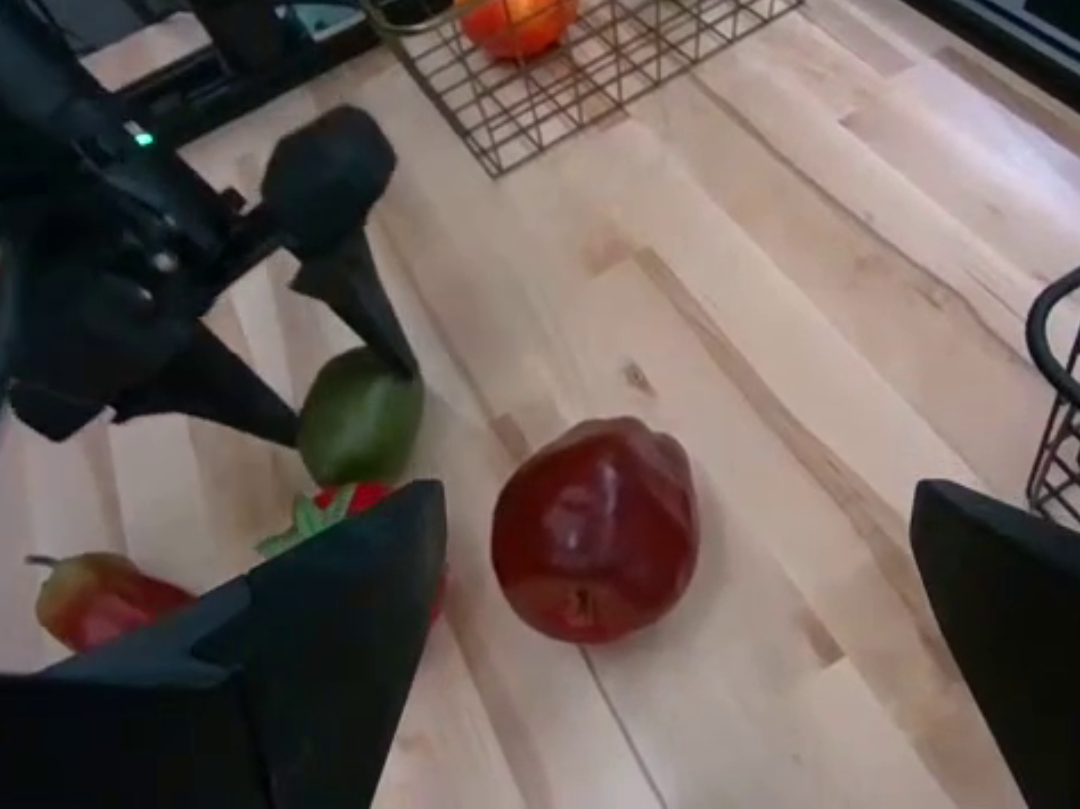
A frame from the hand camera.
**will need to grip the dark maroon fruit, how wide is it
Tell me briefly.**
I'd put it at 7.2 cm.

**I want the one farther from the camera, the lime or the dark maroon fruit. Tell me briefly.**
That would be the lime.

